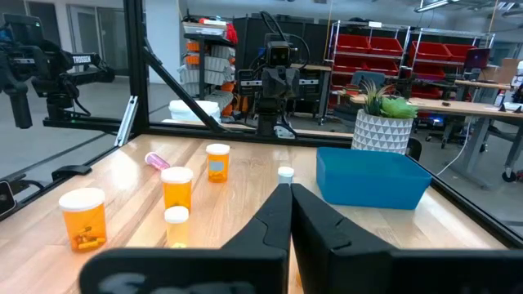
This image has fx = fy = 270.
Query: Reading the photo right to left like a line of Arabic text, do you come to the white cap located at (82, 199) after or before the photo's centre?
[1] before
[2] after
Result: 2
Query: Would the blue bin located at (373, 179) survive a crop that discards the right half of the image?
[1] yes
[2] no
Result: 2
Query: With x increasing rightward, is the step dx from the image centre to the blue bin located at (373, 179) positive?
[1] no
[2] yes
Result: 2
